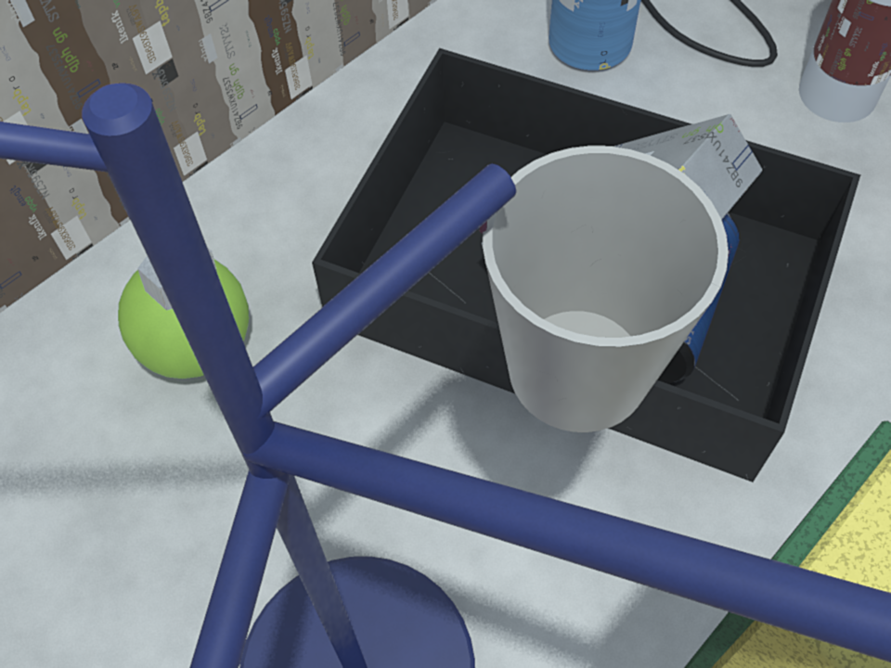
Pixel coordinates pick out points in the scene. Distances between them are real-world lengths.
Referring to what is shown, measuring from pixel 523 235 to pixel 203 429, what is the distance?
1.219 feet

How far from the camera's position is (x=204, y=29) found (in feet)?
3.41

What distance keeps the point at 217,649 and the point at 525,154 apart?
1.822 ft

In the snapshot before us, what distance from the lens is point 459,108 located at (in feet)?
2.55

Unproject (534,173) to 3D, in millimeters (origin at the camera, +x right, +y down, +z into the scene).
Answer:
(30, -54, 349)

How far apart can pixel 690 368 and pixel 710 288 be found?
12.91 inches

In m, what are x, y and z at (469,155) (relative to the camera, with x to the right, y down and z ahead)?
(0.018, -0.135, 0.781)

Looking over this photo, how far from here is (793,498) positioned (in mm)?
643

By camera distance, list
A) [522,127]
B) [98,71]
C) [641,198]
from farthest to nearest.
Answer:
1. [98,71]
2. [522,127]
3. [641,198]

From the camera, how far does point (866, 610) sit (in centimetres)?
20.9

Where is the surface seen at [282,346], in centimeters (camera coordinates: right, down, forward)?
(-4.6, 0.4, 29.2)

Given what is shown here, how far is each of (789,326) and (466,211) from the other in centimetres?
45.2

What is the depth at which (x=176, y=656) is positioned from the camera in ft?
1.98

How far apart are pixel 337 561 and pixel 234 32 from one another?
2.165 ft

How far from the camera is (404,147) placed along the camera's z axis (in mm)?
728

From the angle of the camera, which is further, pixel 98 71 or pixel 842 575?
pixel 98 71

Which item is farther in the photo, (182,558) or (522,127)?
(522,127)

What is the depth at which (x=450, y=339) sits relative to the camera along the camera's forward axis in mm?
656

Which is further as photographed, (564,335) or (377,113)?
(377,113)

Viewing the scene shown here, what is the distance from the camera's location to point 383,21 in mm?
1248

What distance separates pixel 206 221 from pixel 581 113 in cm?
28.2

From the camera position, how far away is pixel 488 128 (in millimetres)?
783

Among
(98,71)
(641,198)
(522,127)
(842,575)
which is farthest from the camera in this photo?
(98,71)
